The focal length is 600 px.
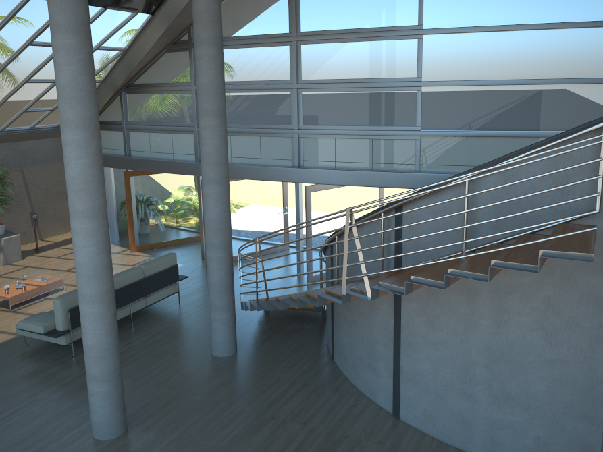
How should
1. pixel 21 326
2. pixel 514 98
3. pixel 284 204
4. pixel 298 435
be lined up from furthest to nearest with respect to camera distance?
pixel 284 204 → pixel 514 98 → pixel 21 326 → pixel 298 435

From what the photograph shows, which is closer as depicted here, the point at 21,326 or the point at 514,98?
the point at 21,326

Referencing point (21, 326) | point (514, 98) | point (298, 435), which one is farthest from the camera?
point (514, 98)

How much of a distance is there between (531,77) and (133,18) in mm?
7222

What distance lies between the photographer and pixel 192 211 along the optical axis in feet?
50.0

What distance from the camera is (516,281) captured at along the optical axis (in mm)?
5679

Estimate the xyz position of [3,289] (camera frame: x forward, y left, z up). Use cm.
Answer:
(1123, 554, -118)

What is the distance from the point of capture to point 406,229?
648cm

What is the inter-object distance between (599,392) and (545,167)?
7.03ft

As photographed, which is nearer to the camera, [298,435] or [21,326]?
[298,435]

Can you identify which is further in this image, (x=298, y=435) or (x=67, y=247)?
(x=67, y=247)

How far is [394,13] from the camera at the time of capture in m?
10.6

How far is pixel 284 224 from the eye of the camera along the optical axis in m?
14.3

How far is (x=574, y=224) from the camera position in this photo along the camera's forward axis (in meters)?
5.08

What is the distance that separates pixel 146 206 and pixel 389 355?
913 cm

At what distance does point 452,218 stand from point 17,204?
1265cm

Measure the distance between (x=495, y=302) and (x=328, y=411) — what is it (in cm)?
259

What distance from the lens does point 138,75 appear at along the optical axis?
13806 millimetres

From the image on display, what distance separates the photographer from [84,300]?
6429mm

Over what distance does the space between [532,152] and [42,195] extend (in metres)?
13.8

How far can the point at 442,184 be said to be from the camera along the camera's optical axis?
5.96m

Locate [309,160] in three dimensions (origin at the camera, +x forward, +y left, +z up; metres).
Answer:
(11.93, -0.16, 1.32)

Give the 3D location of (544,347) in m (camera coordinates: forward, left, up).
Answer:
(5.65, -2.30, -1.15)
